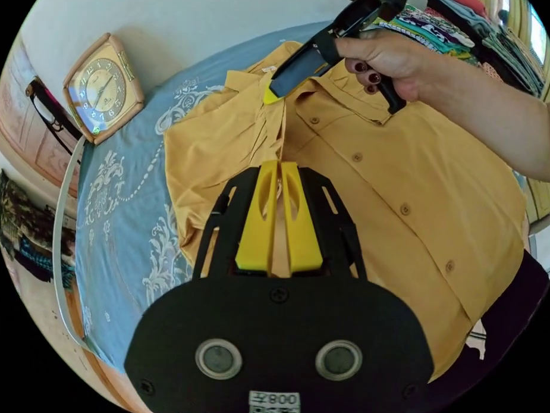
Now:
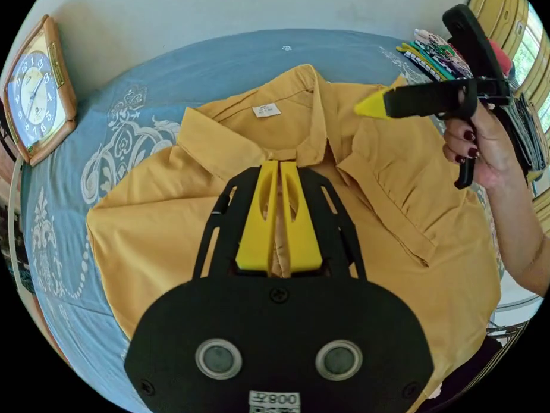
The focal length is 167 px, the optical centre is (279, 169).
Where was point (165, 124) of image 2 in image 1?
[215, 87]
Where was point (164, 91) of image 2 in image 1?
[210, 75]
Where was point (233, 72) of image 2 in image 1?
[250, 58]
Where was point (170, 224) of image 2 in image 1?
[219, 116]
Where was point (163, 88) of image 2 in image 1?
[208, 74]
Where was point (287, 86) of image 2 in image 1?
[280, 56]
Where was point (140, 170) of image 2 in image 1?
[202, 101]
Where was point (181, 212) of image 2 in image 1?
[226, 110]
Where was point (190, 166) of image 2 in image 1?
[231, 93]
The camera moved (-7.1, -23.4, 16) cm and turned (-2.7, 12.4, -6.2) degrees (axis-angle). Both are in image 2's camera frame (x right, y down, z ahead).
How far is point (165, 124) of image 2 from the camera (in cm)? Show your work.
Same point in image 1: (215, 87)
Lens distortion: too large to triangulate
Depth by eye ≈ 26.0 cm
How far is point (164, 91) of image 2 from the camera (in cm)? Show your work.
Same point in image 1: (210, 75)
Lens distortion: too large to triangulate
Depth by eye ≈ 29.6 cm
